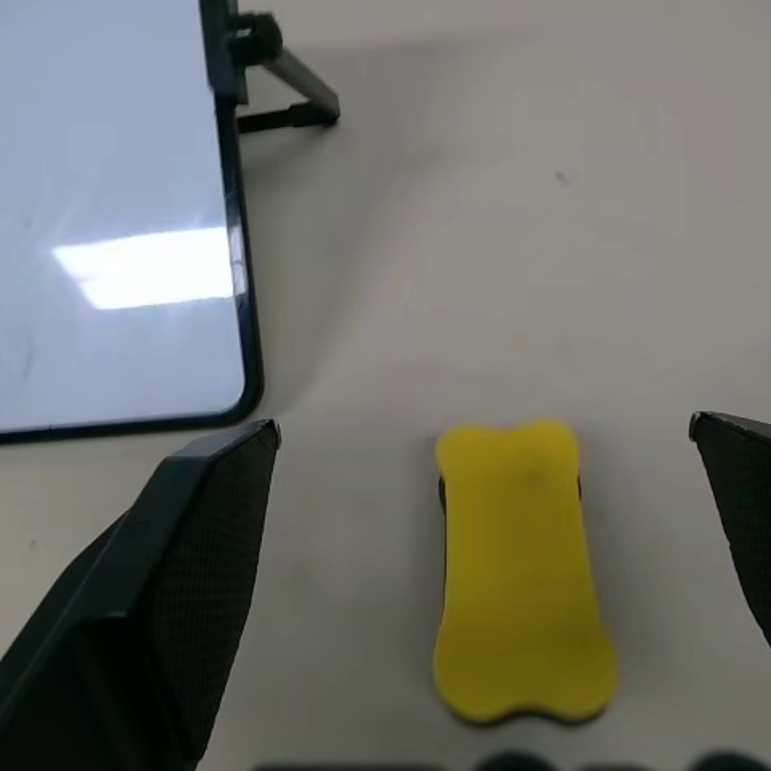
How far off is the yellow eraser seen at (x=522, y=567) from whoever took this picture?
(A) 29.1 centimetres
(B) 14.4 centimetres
B
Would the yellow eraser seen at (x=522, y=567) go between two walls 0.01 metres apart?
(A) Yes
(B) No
B
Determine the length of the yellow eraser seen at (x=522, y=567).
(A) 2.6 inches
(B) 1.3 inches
A
